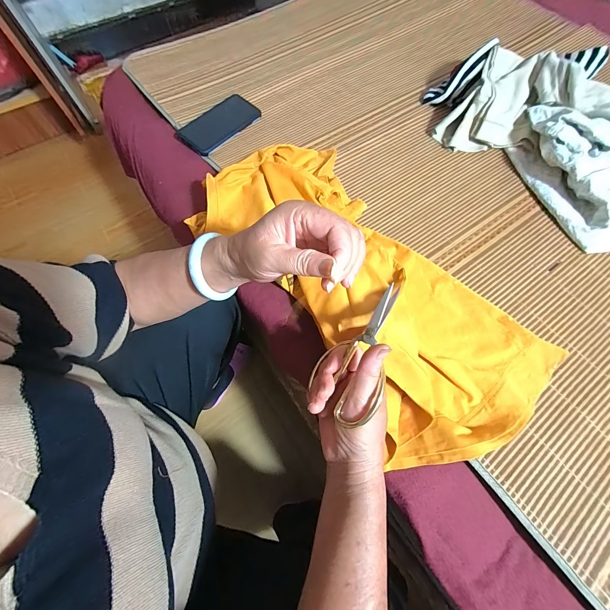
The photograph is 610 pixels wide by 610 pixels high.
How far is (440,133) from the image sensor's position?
531 mm

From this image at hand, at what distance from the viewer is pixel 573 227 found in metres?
0.438

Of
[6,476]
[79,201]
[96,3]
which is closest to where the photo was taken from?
[6,476]

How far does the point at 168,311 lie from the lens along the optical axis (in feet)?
1.147

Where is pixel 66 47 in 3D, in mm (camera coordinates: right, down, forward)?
(-1137, -1230, 1325)

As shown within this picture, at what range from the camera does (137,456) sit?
0.252 meters

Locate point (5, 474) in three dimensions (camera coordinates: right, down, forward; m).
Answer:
(-0.193, 0.109, 0.178)

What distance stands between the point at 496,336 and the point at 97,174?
144.5cm

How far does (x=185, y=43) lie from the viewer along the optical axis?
662mm

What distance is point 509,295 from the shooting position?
40.7cm

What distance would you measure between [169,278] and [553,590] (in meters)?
0.513

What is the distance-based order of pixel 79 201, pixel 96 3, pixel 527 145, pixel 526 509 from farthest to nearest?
pixel 96 3
pixel 79 201
pixel 527 145
pixel 526 509

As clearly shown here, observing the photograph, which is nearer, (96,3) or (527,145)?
(527,145)

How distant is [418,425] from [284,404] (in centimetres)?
49.7

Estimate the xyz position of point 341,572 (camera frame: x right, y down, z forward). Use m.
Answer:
(0.029, 0.209, 0.217)

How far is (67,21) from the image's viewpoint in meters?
1.388

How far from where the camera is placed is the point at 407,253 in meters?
0.423

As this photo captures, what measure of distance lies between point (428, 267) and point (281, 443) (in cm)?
56.6

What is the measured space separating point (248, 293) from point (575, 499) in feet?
1.501

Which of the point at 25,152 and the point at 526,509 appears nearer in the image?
the point at 526,509

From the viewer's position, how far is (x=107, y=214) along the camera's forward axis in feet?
3.441

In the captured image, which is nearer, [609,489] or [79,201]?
[609,489]

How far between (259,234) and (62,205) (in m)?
1.245
